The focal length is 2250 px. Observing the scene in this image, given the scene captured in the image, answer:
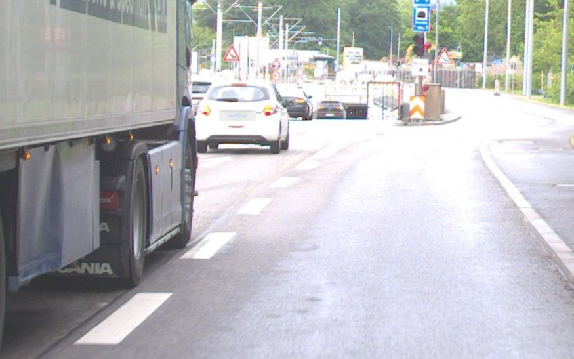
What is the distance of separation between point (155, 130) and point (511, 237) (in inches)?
258

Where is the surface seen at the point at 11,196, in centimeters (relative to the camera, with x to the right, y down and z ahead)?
(-131, 8, 1082)

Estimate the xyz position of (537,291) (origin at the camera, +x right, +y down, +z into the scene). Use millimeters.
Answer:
(1826, 809, 16343)

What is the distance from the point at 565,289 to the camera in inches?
657

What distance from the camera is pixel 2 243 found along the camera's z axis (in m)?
10.6

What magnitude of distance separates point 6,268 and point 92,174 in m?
2.71

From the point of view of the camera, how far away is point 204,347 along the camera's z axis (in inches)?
504

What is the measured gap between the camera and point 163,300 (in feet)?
50.4

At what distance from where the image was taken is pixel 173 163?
17255 mm

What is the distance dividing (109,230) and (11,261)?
162 inches

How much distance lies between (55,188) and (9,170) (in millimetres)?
1547

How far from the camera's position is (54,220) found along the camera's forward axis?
1200 cm

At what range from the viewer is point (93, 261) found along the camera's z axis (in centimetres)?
1330

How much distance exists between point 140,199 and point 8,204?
4985 mm

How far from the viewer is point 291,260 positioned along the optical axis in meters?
18.5

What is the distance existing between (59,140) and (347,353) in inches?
85.1

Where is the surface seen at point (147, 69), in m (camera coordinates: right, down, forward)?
(-0.95, -0.74, 15.32)

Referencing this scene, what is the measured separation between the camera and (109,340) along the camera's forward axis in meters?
13.0
